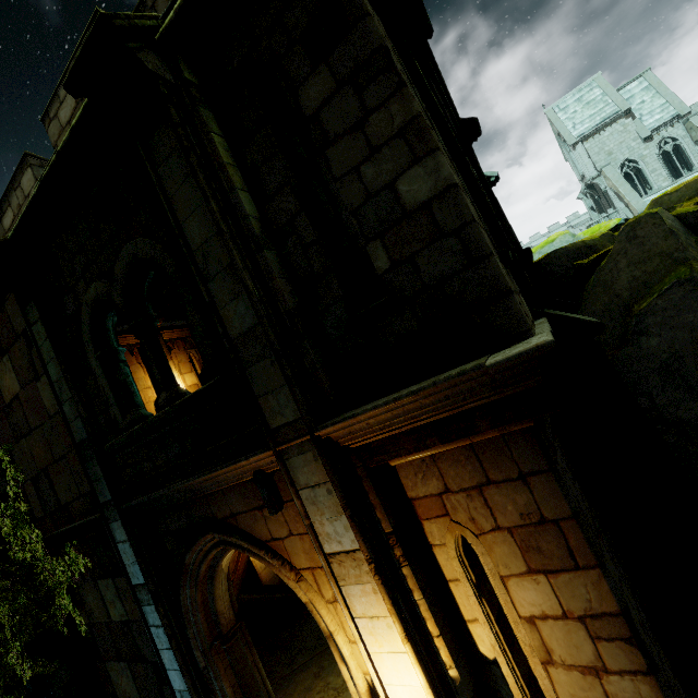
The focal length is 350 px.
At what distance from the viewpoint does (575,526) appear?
2691mm

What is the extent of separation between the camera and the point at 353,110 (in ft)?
9.70

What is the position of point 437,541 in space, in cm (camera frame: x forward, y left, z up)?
(324, -82, -179)

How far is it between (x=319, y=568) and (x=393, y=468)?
1.39 meters

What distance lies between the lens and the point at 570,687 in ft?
9.43

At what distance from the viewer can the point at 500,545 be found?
9.78 feet

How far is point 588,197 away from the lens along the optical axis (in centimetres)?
4497

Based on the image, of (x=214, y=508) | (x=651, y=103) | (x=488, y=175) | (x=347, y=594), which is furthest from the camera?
(x=651, y=103)

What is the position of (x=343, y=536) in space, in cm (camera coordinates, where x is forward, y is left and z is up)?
(321, 6, -172)

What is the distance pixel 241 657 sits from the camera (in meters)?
4.97

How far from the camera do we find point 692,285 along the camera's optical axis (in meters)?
7.25

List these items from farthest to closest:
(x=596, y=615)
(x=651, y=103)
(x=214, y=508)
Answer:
(x=651, y=103) → (x=214, y=508) → (x=596, y=615)

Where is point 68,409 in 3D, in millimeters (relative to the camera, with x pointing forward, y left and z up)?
(5297, 4262, -919)

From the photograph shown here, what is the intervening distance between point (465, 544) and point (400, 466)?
3.11 ft

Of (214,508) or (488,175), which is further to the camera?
(488,175)

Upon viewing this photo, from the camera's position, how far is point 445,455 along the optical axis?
10.1 ft

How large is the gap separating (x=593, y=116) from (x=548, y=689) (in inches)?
1902

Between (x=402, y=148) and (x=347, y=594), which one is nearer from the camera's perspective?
(x=402, y=148)

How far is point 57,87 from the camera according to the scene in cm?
684

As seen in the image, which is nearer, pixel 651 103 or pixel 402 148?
pixel 402 148

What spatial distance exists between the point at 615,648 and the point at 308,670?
793 cm

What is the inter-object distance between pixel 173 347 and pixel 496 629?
1358 cm

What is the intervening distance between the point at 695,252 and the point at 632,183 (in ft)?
157
